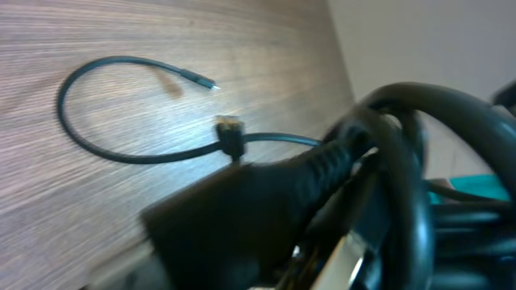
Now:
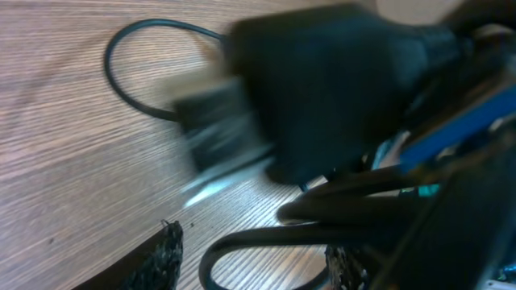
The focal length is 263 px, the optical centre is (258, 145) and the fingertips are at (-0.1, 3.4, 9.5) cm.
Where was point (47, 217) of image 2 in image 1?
[0, 270]
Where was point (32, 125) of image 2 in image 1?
out of view
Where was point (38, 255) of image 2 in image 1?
out of view
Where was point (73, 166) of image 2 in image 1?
[28, 213]
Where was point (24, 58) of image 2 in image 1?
out of view
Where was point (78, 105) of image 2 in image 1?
[32, 149]
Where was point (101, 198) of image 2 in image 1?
[59, 243]
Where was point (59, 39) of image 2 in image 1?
[9, 84]
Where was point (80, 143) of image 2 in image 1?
[35, 188]
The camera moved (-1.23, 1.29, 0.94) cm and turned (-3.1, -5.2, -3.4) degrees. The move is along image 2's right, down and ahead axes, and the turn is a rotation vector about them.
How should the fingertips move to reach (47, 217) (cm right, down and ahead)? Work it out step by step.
In image 1: (0, 270)
Lens distortion: small
Without the rotation = (0, 270) rotated by (3.1, 5.2, 3.4) degrees = (42, 231)
Shift in y = 231 - 217 = 14 px
Pixels from centre = 231 - 145 = 86 px
Depth = (focal length * move down - pixels from centre * move ahead) / shift = (263 * 1.29 - 86 * 0.94) / 14 = (339.27 - 80.84) / 14 = 258.43 / 14 = 18.5 cm
Right of the camera: about -15.1 cm
Down from the camera: about 5.1 cm
From the fingertips = (right, down, depth) - fingertips = (-15.1, 5.1, 18.5) - (-0.1, 3.4, 9.5) = (-15.0, 1.7, 9.0) cm
Would the fingertips close on that exact spot? no
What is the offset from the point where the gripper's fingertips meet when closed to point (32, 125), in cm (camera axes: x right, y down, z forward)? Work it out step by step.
In image 1: out of view, so can't triangulate
Depth: about 17.3 cm
Right of the camera: about -15.1 cm
Down from the camera: about -1.4 cm
From the fingertips = (right, down, depth) - fingertips = (-15.1, -1.4, 17.3) - (-0.1, 3.4, 9.5) = (-15.0, -4.8, 7.8) cm
Would the fingertips close on that exact spot? no
